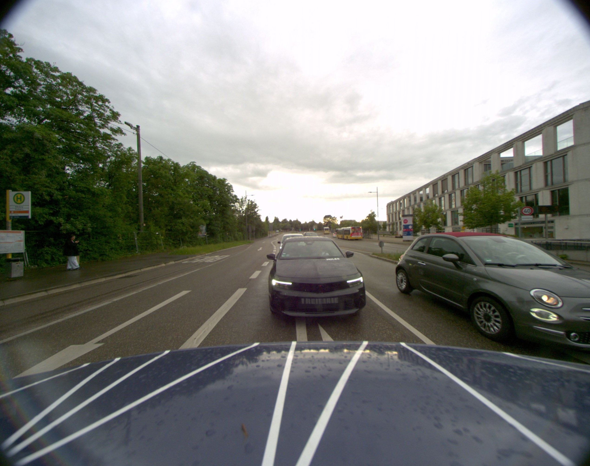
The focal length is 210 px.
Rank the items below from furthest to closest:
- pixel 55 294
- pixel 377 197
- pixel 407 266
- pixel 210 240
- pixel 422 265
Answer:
pixel 377 197 → pixel 210 240 → pixel 55 294 → pixel 407 266 → pixel 422 265

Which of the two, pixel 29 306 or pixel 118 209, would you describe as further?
pixel 118 209

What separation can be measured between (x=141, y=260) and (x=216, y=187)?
24.2 m

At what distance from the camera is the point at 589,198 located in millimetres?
23344

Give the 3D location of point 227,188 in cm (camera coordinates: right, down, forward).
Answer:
(-1294, -844, 4040)

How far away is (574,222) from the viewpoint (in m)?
24.3

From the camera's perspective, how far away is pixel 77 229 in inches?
467

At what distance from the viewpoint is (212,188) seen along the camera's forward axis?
3703 centimetres

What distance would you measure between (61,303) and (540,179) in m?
46.0

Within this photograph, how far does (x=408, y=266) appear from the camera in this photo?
492 centimetres

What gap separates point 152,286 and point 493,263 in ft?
32.0

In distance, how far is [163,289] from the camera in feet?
23.4

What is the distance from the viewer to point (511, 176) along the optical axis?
32.6m

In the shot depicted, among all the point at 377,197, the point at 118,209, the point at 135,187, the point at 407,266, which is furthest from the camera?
the point at 377,197

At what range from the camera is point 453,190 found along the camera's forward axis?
4718cm

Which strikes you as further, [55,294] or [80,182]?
[80,182]

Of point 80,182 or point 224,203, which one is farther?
point 224,203

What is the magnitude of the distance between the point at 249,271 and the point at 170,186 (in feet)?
65.2

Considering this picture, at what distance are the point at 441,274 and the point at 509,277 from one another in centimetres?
101

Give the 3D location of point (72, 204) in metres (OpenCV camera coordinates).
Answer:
(-14.42, -1.86, 13.65)

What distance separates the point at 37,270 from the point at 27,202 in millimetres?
4892

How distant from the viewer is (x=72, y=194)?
36.5ft

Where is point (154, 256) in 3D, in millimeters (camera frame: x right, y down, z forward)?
(-11507, 1918, 17257)
